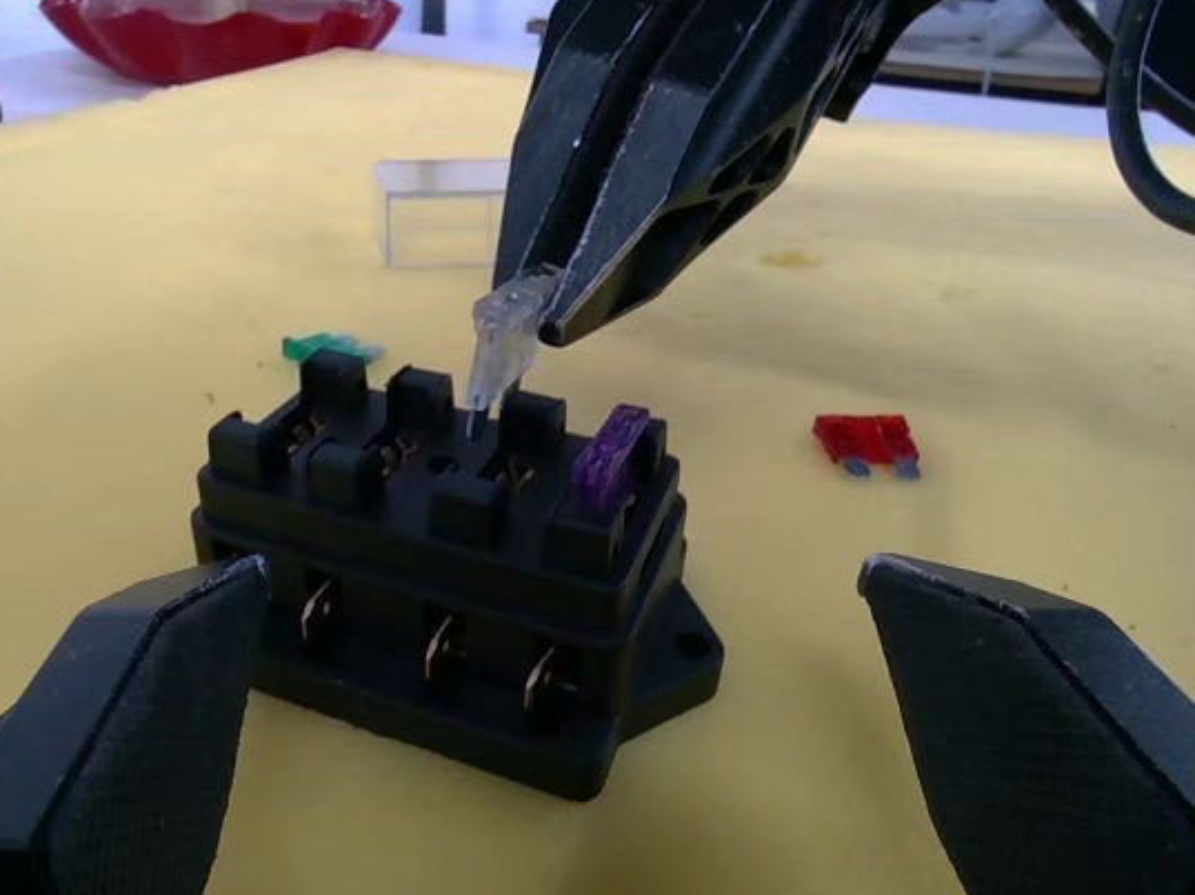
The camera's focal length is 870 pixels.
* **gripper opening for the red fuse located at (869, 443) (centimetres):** 2
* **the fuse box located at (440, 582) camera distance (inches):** 5
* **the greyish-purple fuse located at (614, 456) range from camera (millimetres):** 115
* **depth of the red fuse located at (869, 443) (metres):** 0.19
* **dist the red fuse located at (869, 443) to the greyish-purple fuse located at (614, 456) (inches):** 4
